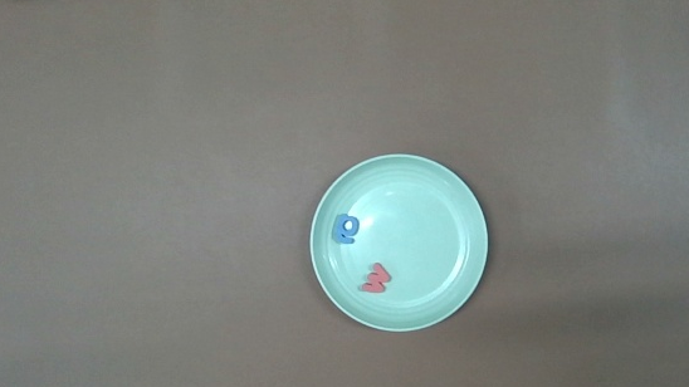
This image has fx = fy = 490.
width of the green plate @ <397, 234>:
7.8 in
